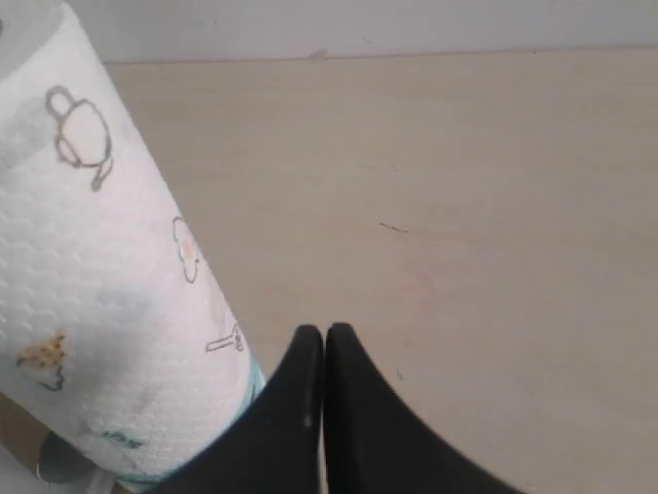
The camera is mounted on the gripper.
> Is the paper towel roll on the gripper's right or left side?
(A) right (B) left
(B)
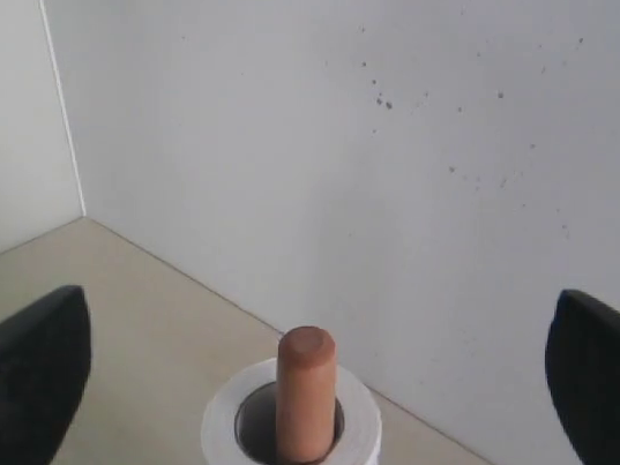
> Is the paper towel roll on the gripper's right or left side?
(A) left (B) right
(A)
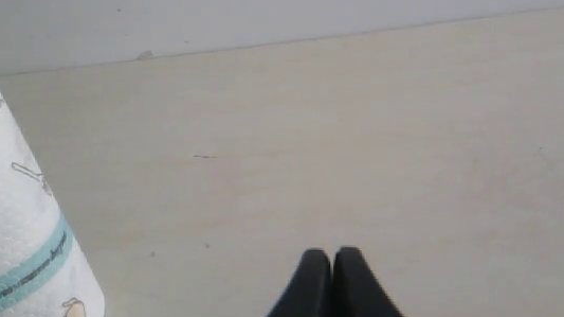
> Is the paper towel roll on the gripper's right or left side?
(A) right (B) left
(B)
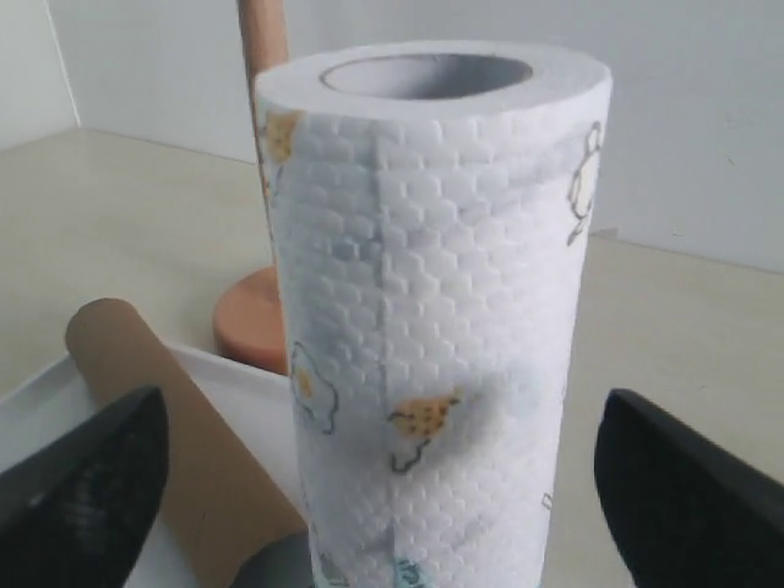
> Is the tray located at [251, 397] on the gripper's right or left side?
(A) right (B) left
(B)
